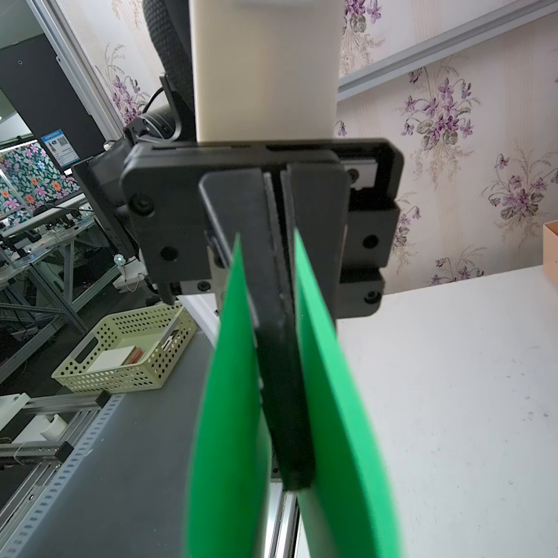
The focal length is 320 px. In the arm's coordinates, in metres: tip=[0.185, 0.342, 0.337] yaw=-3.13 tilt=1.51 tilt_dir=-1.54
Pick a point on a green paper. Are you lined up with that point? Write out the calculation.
Green paper: pixel (346, 506)
Where the gripper would land if lowered straight down: below the picture
Offset right in the picture ~ 0.021 m
Offset up in the picture ~ -0.029 m, after correcting for the viewing angle (in raw pixels, the point is above the landing spot)
Picture right, in the arm's axes = (cos(yaw), sin(yaw)) = (cos(-3.13), sin(-3.13)) = (-1.000, -0.012)
Picture up, in the arm's axes = (-sin(yaw), cos(yaw)) = (0.012, -1.000)
Move = offset right * picture right + offset up * picture up = 0.021 * (-1.000, -0.012) + (-0.029) * (0.012, -1.000) = (-0.021, 0.029) m
Goal = tip + move = (0.185, 0.342) + (-0.021, 0.029) = (0.164, 0.371) m
Distance to move = sqrt((-0.021)**2 + 0.029**2) = 0.036 m
Lined up (within 0.02 m)? 0.036 >= 0.02, so no
